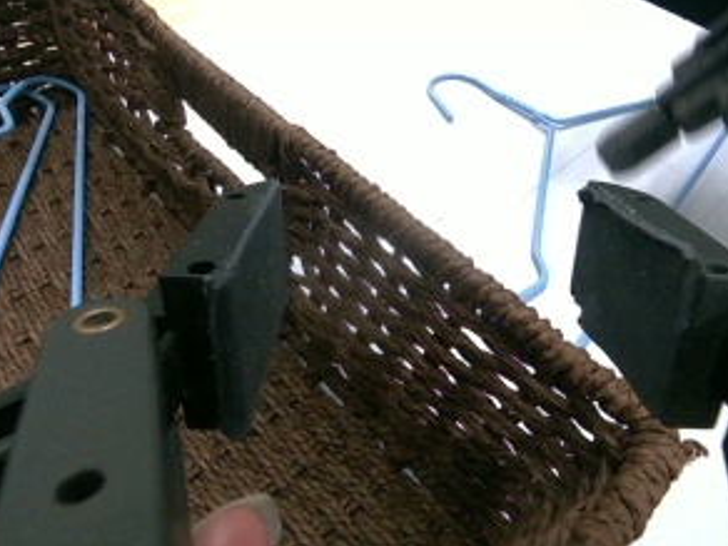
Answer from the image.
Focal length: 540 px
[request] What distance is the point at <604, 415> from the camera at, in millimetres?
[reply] Approximately 130 mm.
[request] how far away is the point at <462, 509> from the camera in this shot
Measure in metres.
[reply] 0.21 m.
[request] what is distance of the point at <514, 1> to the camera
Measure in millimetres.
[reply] It's roughly 517 mm from the lens.
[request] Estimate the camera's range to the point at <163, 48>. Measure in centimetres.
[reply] 22 cm or so.
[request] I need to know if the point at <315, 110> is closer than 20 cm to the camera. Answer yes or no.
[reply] no
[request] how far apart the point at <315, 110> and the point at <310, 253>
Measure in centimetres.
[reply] Roughly 20 cm in a straight line.
